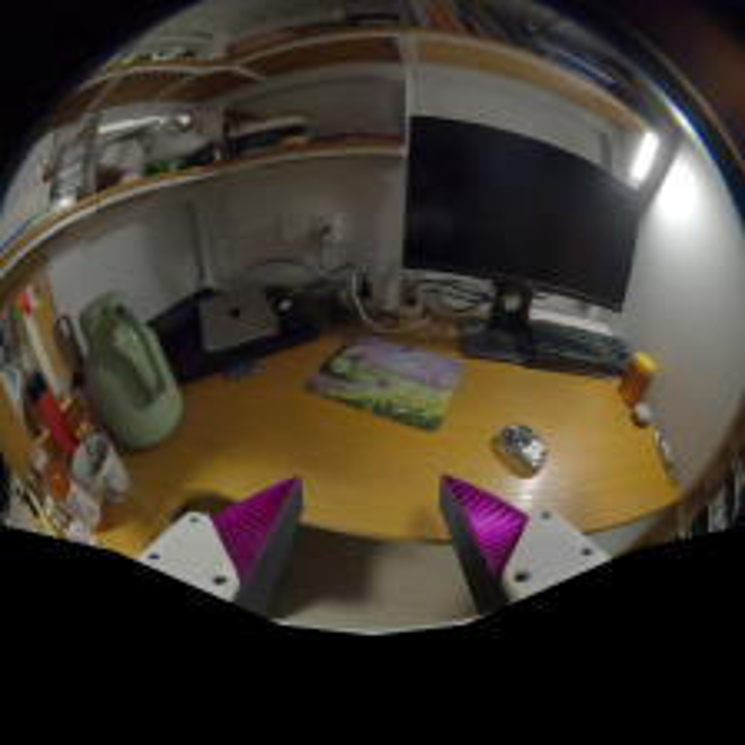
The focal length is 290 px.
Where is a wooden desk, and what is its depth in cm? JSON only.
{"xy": [317, 450], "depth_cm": 43.4}
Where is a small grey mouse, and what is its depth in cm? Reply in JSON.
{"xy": [520, 447], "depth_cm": 40.4}
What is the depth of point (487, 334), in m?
0.697
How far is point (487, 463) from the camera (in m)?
0.417
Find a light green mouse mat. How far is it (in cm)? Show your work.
Pixel: (387, 377)
Edge pixels: (330, 358), (449, 398)
Apparent span = sqrt((449 - 330)^2 + (398 - 358)^2) = 126 px
Actual span: about 26.2 cm
Distance = focal length * actual span / apparent span = 290 * 26.2 / 126 = 60.3 cm
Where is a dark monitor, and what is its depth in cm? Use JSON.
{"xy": [517, 211], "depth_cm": 45.2}
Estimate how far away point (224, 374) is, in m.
0.569
